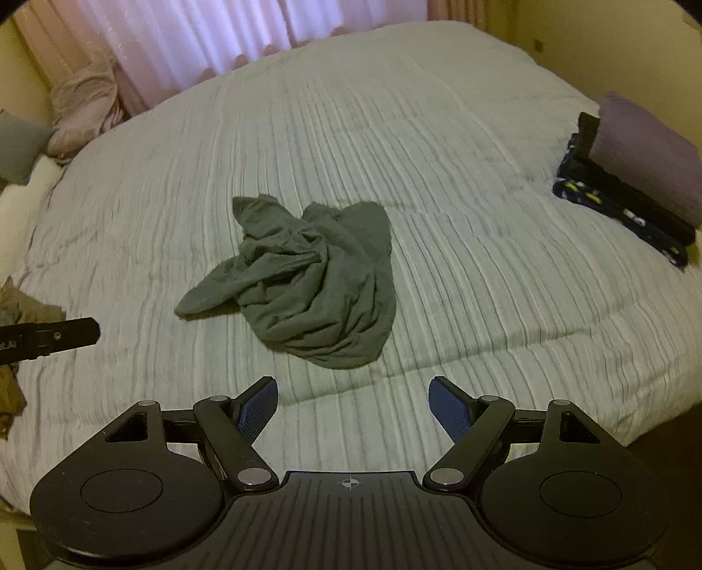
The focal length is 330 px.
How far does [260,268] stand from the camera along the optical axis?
44.6cm

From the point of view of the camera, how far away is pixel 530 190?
484 millimetres

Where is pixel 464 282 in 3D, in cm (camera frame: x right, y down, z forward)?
(14.5, -2.5, 42.2)

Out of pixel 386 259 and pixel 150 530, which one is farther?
pixel 386 259

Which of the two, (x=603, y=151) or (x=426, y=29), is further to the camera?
(x=426, y=29)

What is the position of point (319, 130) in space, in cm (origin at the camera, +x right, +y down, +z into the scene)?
(-8.1, -37.2, 64.2)

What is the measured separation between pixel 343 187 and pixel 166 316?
373mm

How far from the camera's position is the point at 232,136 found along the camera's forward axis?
2.295 ft

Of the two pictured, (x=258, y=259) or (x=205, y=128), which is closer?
(x=258, y=259)

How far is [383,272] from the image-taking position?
44.6 cm

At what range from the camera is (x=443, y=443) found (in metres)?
0.330

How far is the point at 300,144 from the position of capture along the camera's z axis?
62.8cm

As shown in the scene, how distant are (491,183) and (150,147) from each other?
0.950m

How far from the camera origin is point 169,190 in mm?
647

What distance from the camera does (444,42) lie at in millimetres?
804

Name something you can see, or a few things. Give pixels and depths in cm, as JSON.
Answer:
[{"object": "crumpled grey garment", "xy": [307, 281], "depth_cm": 42.6}]

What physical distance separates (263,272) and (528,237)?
0.393 meters

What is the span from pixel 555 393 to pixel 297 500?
1.261 feet
